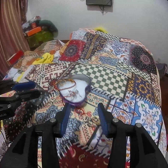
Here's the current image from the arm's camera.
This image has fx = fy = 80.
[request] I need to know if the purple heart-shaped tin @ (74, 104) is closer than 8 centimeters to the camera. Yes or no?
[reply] No.
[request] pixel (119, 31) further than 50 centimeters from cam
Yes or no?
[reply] Yes.
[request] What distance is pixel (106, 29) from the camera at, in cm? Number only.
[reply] 106.6
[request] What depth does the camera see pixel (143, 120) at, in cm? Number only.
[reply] 16.5
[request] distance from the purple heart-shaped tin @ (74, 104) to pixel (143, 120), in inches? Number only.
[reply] 8.0
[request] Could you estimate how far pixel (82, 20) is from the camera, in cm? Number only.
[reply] 107.2
